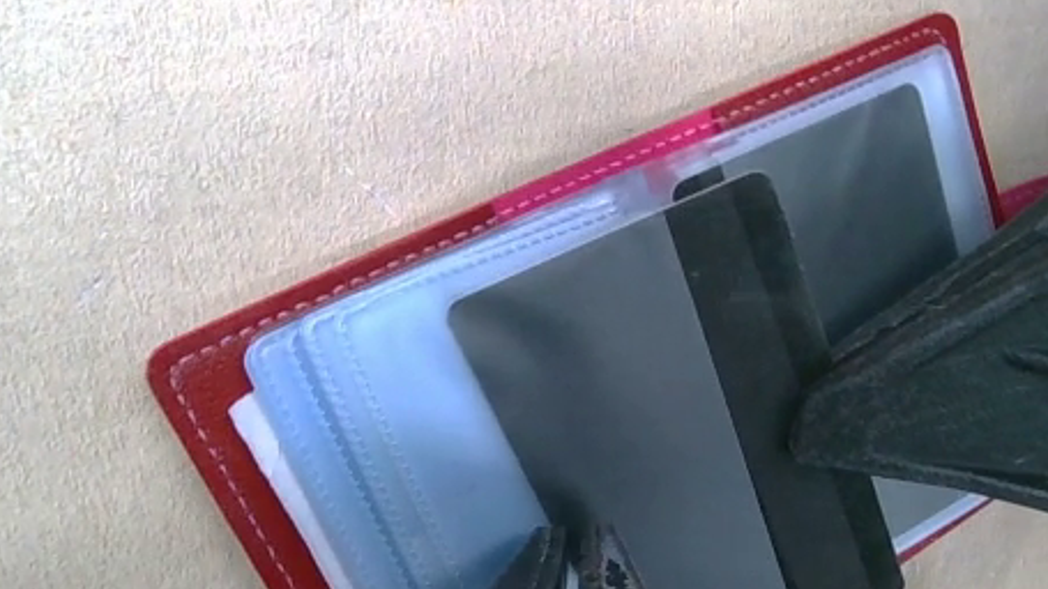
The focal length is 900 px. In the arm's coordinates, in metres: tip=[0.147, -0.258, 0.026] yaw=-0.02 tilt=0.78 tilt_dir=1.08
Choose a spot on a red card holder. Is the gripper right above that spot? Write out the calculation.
Red card holder: at (199, 376)
Where the gripper would land: (539, 520)
Gap right in the image ~ -0.055 m
Gap up in the image ~ 0.030 m
Image right, in the arm's axes = (cos(yaw), sin(yaw)) = (cos(-0.02), sin(-0.02)) = (1.000, -0.020)
Image up, in the arm's axes = (-sin(yaw), cos(yaw)) = (0.020, 1.000)
Move = gap right * image right + gap up * image up = -0.055 * (1.000, -0.020) + 0.030 * (0.020, 1.000) = (-0.054, 0.031) m
New position = tip + move = (0.147, -0.258) + (-0.054, 0.031) = (0.093, -0.227) m
Distance to move = sqrt((-0.054)**2 + 0.031**2) = 0.062 m
Lined up (within 0.02 m)? 0.062 >= 0.02, so no
